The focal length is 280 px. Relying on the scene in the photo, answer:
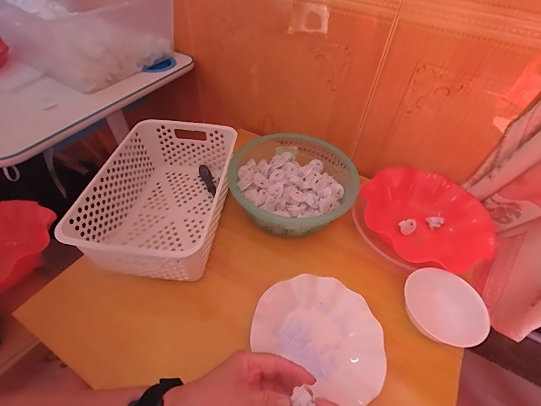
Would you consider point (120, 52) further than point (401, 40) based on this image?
Yes

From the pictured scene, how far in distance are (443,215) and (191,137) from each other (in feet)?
1.768

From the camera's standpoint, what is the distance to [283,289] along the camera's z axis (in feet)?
1.490

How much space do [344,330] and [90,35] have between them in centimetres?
68.9

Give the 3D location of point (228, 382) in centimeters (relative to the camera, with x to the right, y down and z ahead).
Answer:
(-4.3, 18.3, 29.0)

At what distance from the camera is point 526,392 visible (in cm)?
81.6

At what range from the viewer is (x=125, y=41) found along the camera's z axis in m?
0.619

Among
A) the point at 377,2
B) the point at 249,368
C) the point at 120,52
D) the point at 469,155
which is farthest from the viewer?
the point at 120,52

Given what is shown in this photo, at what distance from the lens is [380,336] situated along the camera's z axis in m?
0.406

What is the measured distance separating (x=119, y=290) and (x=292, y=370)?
1.142 ft

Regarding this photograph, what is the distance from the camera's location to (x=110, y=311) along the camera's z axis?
1.633ft

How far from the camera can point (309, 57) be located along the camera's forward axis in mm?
573

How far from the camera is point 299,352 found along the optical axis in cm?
40.6

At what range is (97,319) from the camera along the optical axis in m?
0.490

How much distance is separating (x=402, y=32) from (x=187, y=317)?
624 mm

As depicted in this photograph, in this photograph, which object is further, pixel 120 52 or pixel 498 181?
pixel 120 52

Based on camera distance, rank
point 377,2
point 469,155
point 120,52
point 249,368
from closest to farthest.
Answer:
point 249,368 → point 377,2 → point 469,155 → point 120,52

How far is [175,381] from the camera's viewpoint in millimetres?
300

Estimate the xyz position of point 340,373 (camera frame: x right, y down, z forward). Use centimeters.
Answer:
(9.5, 23.0, 38.5)

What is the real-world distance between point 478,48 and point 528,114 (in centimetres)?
12.7

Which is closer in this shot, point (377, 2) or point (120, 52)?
point (377, 2)

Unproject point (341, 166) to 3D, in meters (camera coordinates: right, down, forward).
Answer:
(0.147, -0.076, 0.593)

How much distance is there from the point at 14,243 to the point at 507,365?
1297 millimetres
